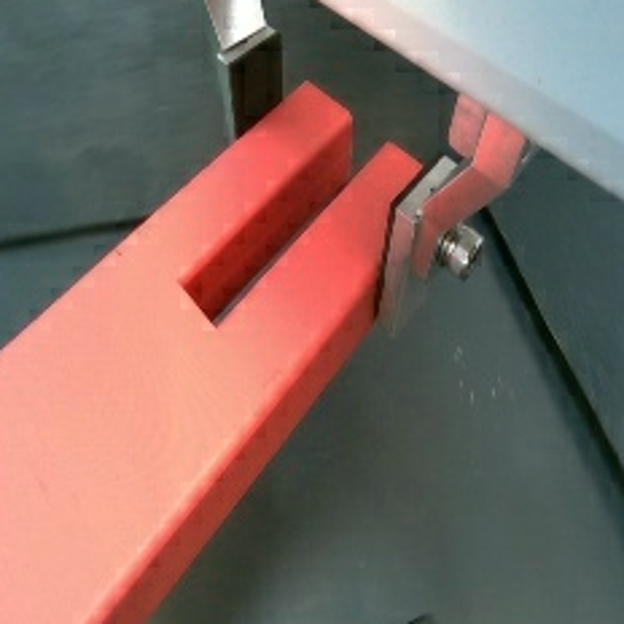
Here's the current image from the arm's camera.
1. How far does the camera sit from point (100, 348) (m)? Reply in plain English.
The distance between the lens and point (100, 348) is 0.109 metres.
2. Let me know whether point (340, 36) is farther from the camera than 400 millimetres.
No.
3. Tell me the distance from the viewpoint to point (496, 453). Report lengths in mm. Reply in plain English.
The depth of point (496, 453) is 219 millimetres.
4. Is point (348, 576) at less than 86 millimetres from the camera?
No.
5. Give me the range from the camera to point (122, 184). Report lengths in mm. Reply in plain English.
From the lens, point (122, 184) is about 267 millimetres away.
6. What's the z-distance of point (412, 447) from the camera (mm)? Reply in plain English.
From where the picture was taken, point (412, 447) is about 218 millimetres away.
